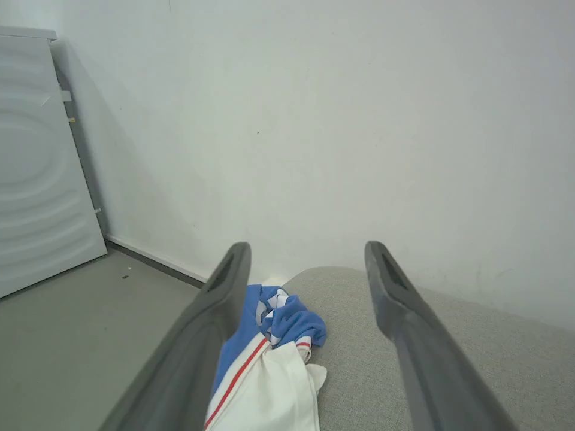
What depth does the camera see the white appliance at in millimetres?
929 mm
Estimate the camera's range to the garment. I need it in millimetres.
300 mm
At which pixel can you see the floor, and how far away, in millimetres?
44,335, 875 mm
